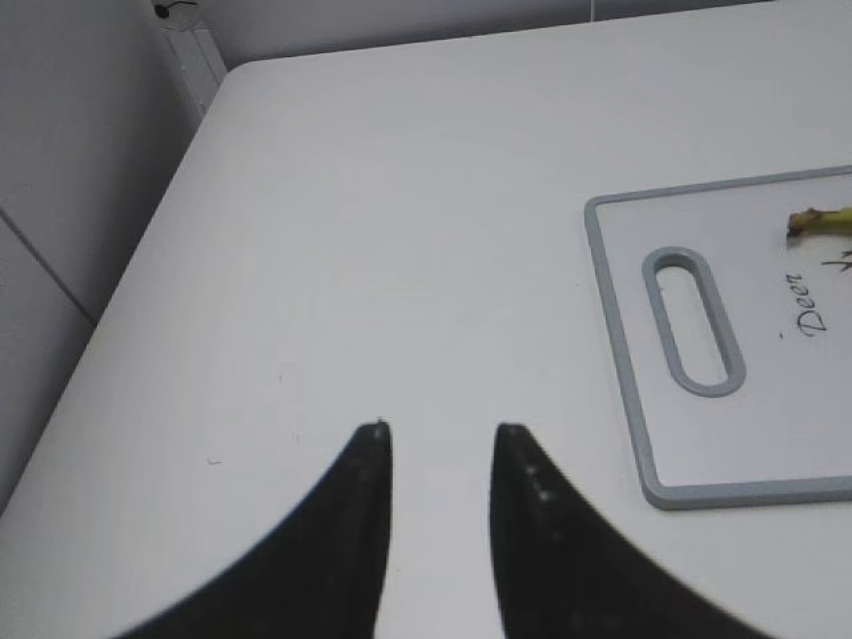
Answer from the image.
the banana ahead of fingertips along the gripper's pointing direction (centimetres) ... 30.1
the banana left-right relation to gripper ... right
